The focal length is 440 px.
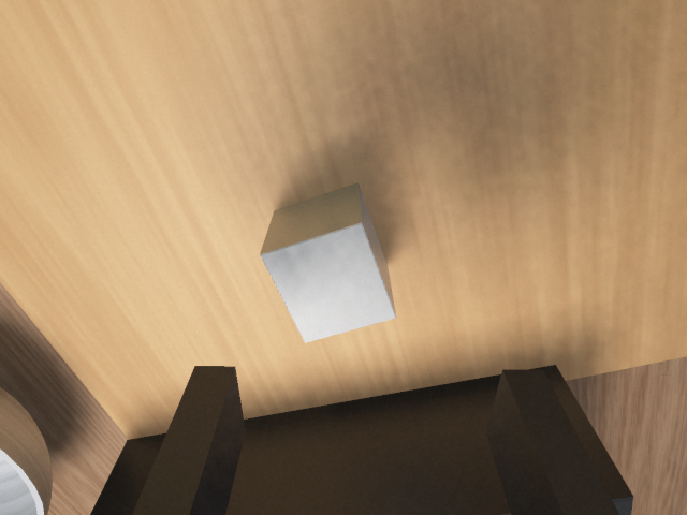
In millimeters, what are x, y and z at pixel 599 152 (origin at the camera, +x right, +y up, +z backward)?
(93, 38, -159)

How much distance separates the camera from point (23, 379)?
0.22 meters

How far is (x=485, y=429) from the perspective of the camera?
18.9 cm

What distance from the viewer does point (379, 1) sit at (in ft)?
0.44

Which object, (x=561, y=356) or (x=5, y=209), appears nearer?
(x=5, y=209)

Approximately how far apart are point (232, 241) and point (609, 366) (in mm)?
185

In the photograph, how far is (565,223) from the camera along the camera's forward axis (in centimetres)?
17.3

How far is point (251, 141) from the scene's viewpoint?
6.17 inches

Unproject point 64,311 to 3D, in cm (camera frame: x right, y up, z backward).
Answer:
(-12.3, -2.4, -19.4)

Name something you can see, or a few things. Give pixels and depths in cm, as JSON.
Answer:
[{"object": "block", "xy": [329, 264], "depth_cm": 14.1}]

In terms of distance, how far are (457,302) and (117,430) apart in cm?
19.1

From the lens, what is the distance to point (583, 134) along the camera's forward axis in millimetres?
156

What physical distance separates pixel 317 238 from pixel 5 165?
0.398ft

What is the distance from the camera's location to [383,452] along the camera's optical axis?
0.19 meters

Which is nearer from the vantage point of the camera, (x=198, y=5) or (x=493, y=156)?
(x=198, y=5)

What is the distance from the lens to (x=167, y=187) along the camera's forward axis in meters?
0.17

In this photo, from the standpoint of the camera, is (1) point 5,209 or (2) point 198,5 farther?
(1) point 5,209

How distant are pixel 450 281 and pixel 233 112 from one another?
10.9 centimetres
